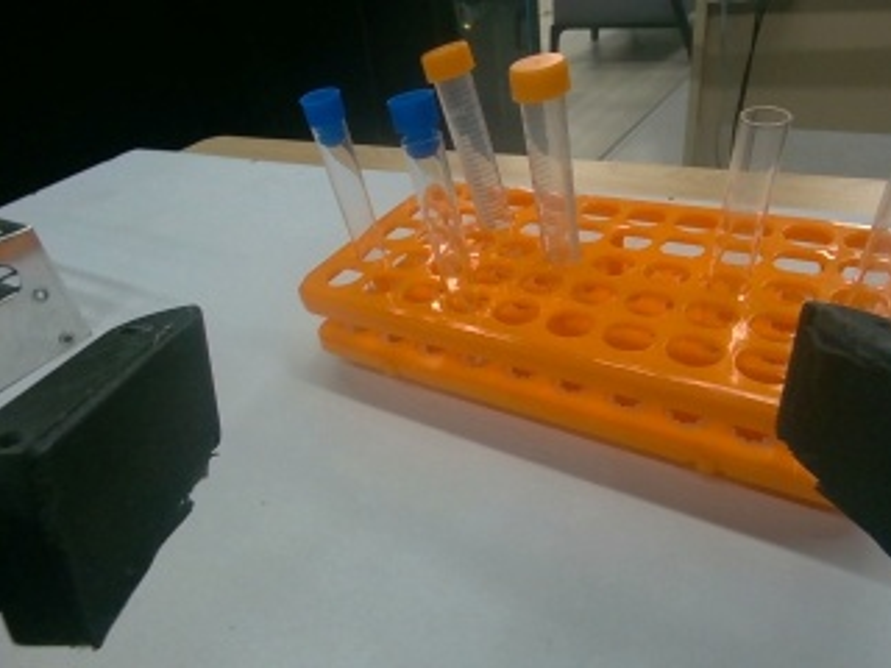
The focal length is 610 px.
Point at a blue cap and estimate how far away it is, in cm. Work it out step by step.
Position in the image: (416, 104)
Opposite edges: (409, 93), (427, 155)
Size in the image = √((427 - 409)² + (155 - 93)²) = 65 px
Real size ≈ 2.6 cm
Depth = focal length × real size / size in the image = 610 × 2.6 / 65 = 24.4 cm
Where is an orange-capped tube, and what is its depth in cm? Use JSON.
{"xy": [541, 84], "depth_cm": 21.1}
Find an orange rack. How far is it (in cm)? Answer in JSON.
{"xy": [616, 346], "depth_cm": 21.6}
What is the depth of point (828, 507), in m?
0.198
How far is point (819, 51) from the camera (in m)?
1.259
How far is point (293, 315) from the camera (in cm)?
35.4
